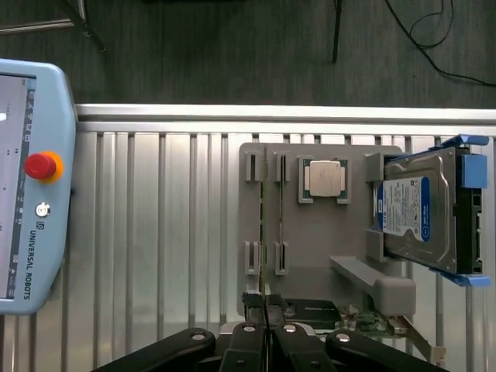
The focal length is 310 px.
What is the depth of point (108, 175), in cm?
38.5
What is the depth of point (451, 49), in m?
1.292
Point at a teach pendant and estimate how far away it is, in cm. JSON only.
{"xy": [32, 177], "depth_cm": 33.2}
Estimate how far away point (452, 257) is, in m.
0.240
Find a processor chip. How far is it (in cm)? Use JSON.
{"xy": [325, 179], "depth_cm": 37.1}
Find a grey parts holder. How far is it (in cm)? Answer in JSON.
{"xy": [310, 240], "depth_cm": 38.1}
